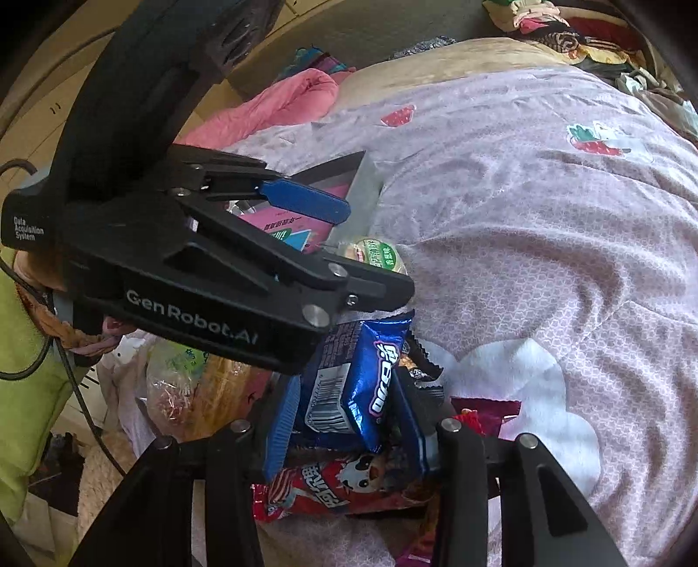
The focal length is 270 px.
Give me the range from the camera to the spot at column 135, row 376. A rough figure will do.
~32 cm
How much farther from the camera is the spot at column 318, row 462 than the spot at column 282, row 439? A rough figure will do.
~2 cm
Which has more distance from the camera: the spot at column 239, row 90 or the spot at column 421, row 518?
the spot at column 239, row 90
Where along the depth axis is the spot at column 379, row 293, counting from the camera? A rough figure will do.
~10 cm
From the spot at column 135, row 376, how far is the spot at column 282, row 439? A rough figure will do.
~41 cm
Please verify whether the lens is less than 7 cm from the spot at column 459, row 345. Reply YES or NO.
NO
